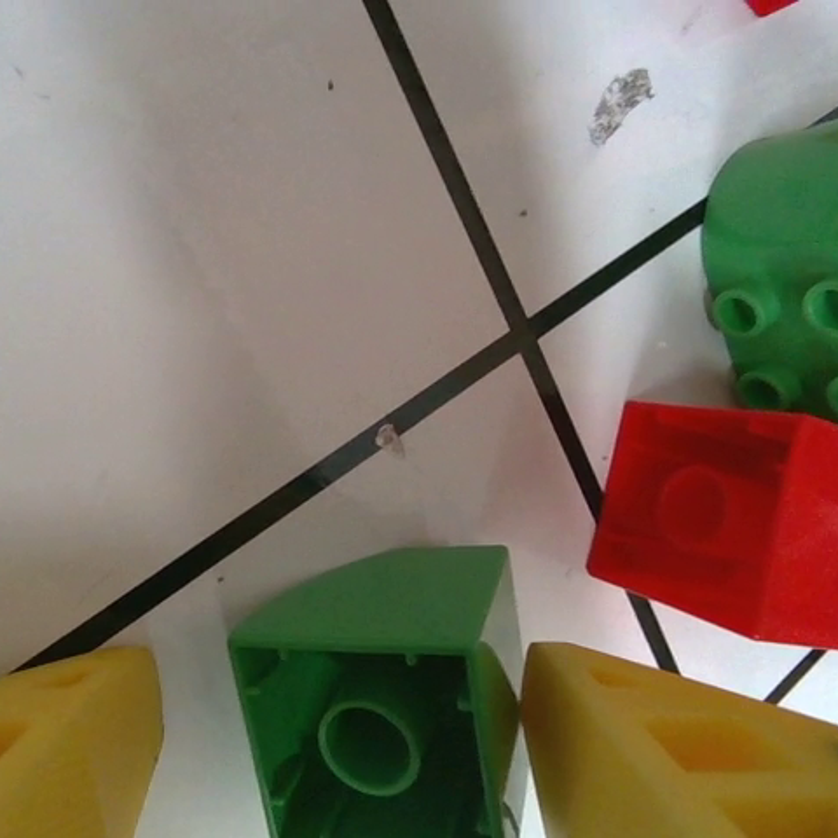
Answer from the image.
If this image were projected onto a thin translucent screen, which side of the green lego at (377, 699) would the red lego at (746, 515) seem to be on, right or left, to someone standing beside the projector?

right

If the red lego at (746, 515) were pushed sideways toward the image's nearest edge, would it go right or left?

right

